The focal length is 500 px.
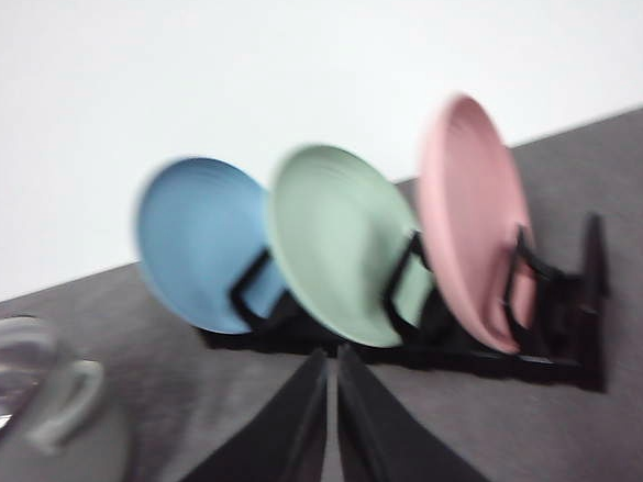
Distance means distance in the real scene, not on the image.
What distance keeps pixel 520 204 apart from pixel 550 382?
16.6 centimetres

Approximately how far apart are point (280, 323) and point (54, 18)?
1.782 feet

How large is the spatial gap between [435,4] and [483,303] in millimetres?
470

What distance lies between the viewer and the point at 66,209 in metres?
0.83

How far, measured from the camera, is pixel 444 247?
1.018ft

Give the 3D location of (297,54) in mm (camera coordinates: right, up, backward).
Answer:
(-34, 263, -704)

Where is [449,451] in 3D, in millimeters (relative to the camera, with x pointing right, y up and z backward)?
(20, -33, -78)

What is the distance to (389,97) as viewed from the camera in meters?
0.72

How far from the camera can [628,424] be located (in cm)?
33.2

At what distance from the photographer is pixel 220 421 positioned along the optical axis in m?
0.47

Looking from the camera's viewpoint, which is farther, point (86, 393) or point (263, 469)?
point (86, 393)

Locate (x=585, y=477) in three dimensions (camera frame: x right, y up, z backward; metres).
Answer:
(0.167, -0.150, -0.312)

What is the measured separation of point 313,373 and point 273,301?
46.0 cm

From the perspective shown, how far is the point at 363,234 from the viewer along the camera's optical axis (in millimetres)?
501

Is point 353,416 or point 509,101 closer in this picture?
point 353,416

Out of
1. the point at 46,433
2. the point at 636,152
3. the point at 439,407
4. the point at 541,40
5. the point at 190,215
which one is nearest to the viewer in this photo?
the point at 46,433

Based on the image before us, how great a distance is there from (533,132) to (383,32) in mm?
270

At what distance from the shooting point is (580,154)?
659 millimetres

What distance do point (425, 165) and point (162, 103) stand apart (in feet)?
1.77

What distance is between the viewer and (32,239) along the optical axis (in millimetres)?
862

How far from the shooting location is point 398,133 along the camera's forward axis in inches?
29.48

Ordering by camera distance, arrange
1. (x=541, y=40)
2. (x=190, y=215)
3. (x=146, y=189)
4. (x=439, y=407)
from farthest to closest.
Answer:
(x=541, y=40), (x=190, y=215), (x=146, y=189), (x=439, y=407)
